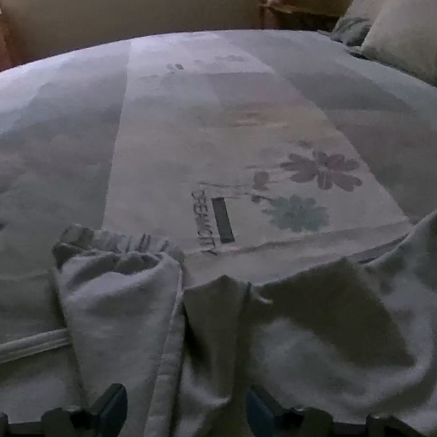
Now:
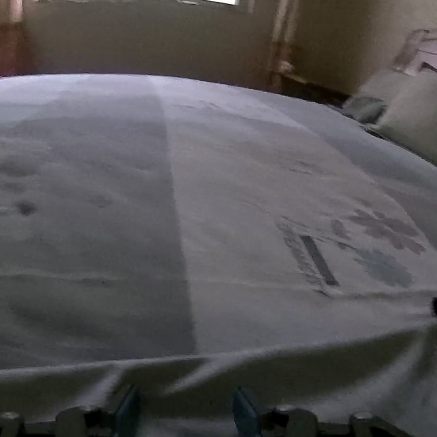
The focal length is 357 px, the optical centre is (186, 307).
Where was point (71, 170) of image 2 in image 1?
[35, 181]
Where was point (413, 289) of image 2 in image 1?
[324, 231]
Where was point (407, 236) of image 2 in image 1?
[344, 173]
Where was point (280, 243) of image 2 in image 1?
[188, 211]
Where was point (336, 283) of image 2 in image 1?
[232, 240]
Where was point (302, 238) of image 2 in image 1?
[213, 200]
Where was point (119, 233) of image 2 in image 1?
[61, 232]
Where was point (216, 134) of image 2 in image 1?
[169, 104]
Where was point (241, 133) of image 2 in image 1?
[194, 96]
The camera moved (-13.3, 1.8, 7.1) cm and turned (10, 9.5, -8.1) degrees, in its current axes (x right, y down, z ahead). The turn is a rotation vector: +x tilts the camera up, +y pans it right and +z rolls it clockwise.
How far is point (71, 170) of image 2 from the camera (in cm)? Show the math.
Match in image 1: (35, 181)
Lens distortion: too large to triangulate
Depth by eye ≈ 35.5 cm
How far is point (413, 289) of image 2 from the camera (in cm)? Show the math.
Match in image 1: (324, 231)
Lens distortion: too large to triangulate
Depth by eye ≈ 29.5 cm
